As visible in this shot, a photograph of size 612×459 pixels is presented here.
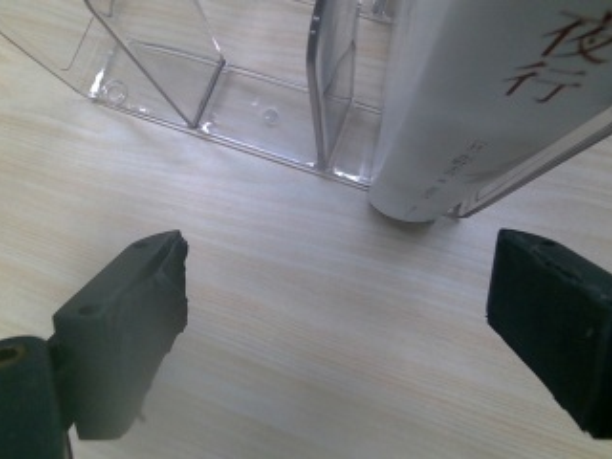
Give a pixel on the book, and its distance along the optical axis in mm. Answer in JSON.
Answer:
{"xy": [507, 87], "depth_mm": 83}

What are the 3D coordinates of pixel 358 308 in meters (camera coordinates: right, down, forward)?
(0.028, 0.042, 0.222)

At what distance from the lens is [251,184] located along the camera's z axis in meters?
0.238

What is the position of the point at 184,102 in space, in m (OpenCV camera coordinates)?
(-0.073, -0.077, 0.250)

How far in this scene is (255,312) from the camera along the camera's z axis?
8.95 inches

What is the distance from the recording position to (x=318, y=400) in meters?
0.217

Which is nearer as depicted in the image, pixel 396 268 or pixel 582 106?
pixel 582 106

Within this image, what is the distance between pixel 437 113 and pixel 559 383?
65 mm

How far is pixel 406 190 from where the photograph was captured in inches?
6.46

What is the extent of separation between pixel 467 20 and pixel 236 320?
0.190m

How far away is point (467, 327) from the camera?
21.5cm

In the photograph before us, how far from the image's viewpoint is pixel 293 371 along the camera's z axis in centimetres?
22.1

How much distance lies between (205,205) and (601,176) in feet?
0.703

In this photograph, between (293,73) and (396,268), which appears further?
(293,73)

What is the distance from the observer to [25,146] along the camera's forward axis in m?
0.257

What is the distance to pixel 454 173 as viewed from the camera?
13.1cm

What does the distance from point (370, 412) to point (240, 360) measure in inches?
2.88
